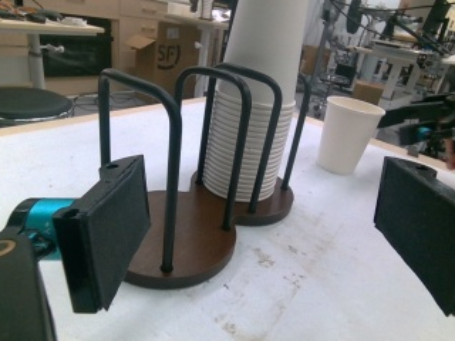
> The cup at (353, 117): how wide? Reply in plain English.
The cup at (353, 117) is approximately 0.06 metres in width.
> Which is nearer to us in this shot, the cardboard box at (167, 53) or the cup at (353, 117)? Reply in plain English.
Between the cup at (353, 117) and the cardboard box at (167, 53), the nearer to the camera turns out to be the cup.
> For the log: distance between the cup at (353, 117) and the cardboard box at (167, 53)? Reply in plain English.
The real-world distance between the cup at (353, 117) and the cardboard box at (167, 53) is approximately 2.28 metres.
